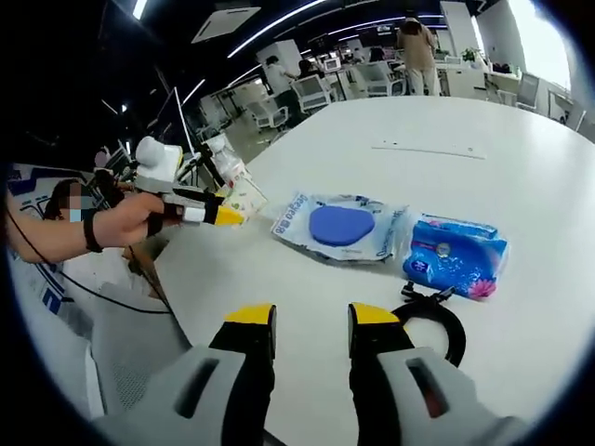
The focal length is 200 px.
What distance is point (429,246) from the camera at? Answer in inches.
About 8.2 inches from the camera.
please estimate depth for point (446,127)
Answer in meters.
The depth is 0.414 meters.
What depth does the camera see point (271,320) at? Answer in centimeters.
Its depth is about 8.5 centimeters.
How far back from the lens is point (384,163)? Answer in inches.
Its depth is about 15.4 inches.
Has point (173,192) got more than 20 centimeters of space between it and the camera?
yes
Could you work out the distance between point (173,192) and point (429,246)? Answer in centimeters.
Somewhere around 35.7 centimeters.
